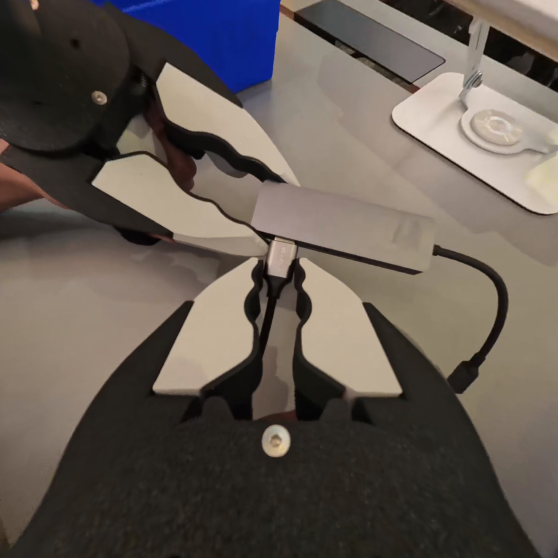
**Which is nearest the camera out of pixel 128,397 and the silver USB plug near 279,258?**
Pixel 128,397

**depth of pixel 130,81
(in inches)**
4in

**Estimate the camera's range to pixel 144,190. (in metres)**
0.11m

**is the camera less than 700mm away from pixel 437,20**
No

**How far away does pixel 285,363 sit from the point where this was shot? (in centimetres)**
19cm

